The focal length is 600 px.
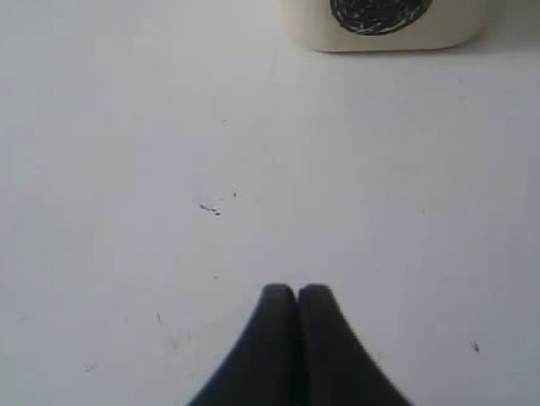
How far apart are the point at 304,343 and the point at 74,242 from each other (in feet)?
0.786

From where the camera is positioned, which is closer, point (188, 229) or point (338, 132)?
point (188, 229)

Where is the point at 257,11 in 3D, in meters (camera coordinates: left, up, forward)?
(0.010, 0.153, 0.478)

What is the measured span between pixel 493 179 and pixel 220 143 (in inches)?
6.16

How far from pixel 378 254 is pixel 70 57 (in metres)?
0.280

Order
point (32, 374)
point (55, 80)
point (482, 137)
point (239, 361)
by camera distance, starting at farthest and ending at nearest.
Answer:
point (55, 80) > point (482, 137) > point (32, 374) > point (239, 361)

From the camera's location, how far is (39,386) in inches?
10.03

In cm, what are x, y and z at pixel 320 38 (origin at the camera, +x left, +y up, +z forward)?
(-3.5, 11.4, 41.3)

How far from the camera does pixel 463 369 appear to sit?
0.246 metres

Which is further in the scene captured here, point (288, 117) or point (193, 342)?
point (288, 117)

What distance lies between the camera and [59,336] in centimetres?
27.1

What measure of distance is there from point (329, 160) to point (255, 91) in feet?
0.283

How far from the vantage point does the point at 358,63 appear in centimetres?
41.6

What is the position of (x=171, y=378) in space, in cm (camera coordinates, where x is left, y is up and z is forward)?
(4.0, -7.1, 25.3)

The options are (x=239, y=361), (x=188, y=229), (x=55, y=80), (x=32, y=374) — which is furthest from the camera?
(x=55, y=80)

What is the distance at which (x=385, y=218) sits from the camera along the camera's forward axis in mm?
309

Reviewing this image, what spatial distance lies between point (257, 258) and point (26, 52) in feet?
0.888

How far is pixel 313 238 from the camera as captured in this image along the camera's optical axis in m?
0.302

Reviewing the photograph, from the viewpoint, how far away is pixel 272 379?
8.4 cm

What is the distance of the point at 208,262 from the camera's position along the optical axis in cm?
29.5

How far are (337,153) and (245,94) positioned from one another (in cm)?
8.5

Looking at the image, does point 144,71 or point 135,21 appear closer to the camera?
point 144,71

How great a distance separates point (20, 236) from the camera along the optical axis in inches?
12.41
